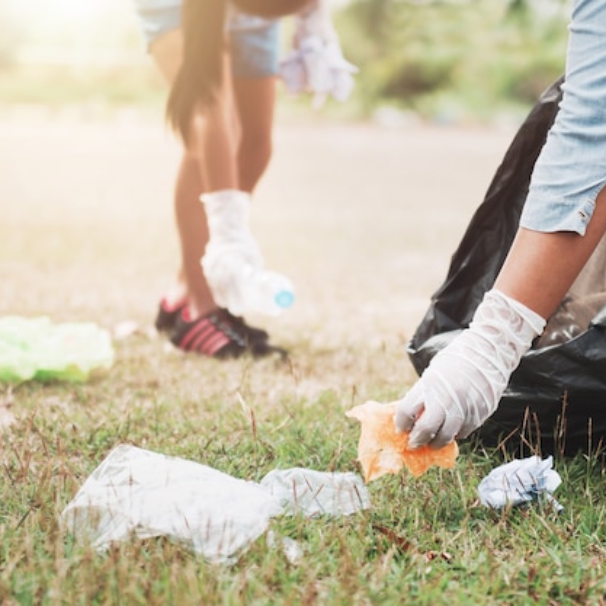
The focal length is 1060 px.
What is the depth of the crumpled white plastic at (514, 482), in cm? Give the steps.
Opposite edges: (479, 482), (561, 483)
Actual span ≈ 13.7 cm
Span in pixels = √((561 - 479)² + (483 - 482)²) = 82 px
Depth = focal length × actual span / span in pixels = 1060 × 13.7 / 82 = 177.1 cm
